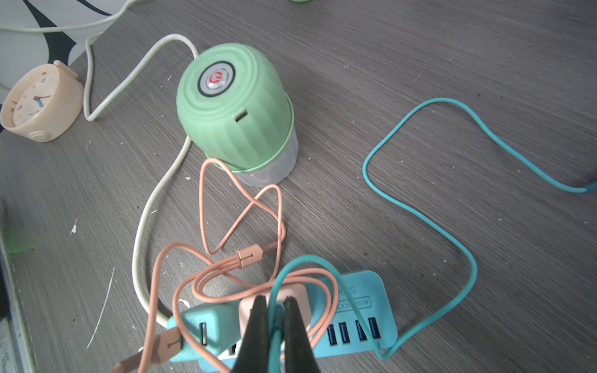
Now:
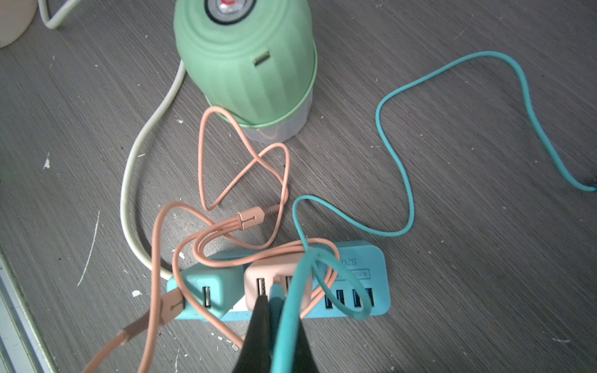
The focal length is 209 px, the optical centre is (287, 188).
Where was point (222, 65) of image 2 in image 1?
[211, 124]
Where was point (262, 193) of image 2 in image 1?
[261, 233]
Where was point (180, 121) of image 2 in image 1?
[188, 178]
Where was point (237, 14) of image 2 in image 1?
[221, 88]
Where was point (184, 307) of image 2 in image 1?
[181, 346]
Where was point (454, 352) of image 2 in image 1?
out of view
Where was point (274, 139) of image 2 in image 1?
[267, 182]
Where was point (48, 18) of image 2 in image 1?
[89, 113]
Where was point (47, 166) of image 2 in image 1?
[73, 231]
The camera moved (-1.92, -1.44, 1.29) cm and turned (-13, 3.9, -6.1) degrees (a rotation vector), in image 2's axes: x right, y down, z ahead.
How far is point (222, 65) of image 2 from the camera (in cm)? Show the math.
In image 1: (211, 124)
Lens distortion: small, but non-square pixels can throw off triangulation
Depth ≈ 10.8 cm
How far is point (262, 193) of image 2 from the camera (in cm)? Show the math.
In image 1: (261, 233)
Lens distortion: small
With the camera's turn undone = (261, 233) rotated by (13, -3.9, 6.1) degrees = (245, 181)
Shift in x = 245 - 262 = -17 px
Pixels from centre = 245 - 287 = -42 px
Depth = (focal length * move right - pixels from centre * move ahead) / shift = (209 * (-1.92) - (-42) * 1.29) / (-17) = (-401.28 - (-54.18)) / (-17) = -347.1 / (-17) = 20.4 cm
